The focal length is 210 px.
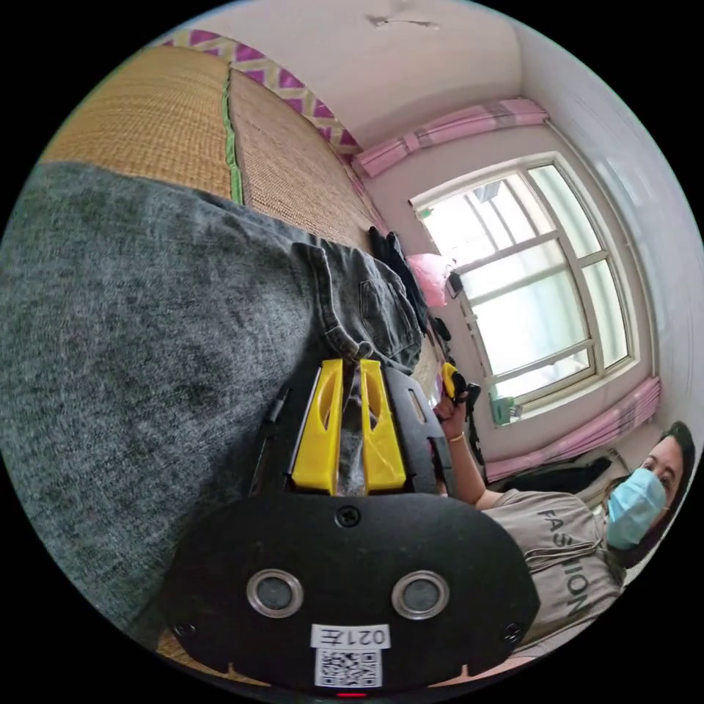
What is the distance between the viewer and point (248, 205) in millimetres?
167

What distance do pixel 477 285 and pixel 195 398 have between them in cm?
175.5

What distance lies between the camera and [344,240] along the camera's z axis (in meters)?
0.395

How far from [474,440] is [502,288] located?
1.194m

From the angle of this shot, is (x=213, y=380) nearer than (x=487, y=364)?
Yes

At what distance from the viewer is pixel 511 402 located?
130.4cm

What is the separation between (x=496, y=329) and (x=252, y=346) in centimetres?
174.0

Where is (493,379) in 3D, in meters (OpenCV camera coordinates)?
(1.105, 0.186, 1.417)

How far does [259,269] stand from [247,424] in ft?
0.401

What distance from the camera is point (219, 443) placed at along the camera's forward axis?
0.093 metres

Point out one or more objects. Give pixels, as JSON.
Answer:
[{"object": "woven straw mat", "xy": [293, 161]}]

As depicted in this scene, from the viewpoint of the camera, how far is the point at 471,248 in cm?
133.5

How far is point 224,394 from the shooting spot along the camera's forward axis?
0.104m

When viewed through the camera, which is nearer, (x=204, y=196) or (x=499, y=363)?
(x=204, y=196)

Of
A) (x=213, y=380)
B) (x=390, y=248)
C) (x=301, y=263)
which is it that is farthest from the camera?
(x=390, y=248)

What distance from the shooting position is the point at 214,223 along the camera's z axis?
117mm

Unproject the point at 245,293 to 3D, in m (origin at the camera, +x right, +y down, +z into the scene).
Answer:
(-0.080, -0.046, 0.136)

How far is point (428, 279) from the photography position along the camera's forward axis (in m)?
0.981
